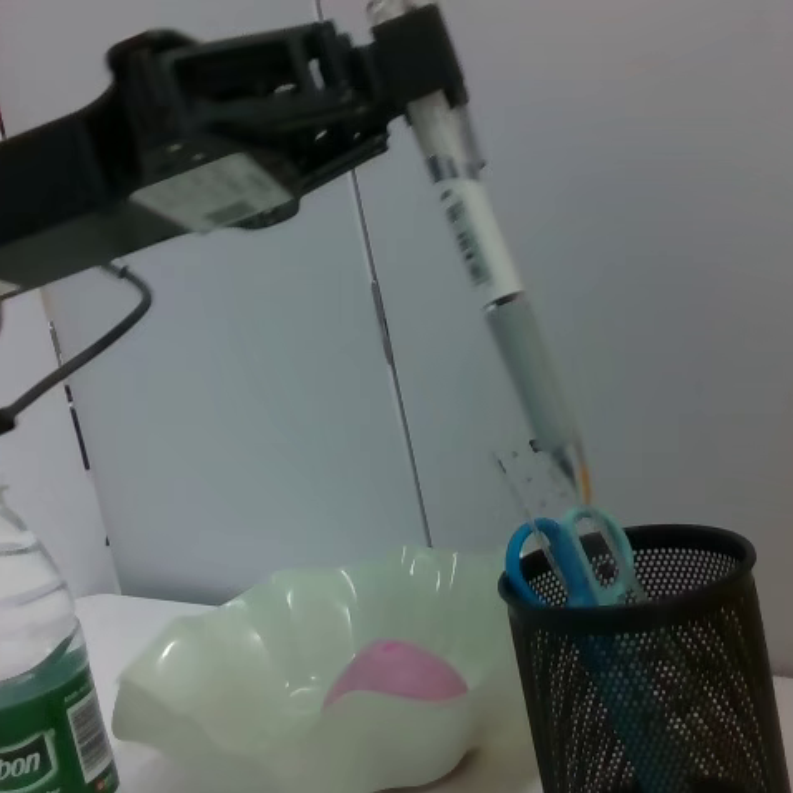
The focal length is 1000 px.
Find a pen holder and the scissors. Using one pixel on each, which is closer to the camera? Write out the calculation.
Pen holder: at (649, 666), depth ≈ 29.5 cm
Scissors: at (579, 556), depth ≈ 34.3 cm
Depths: 29.5 < 34.3
Answer: pen holder
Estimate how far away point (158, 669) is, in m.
0.485
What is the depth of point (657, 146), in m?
0.438
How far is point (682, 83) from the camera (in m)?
0.424
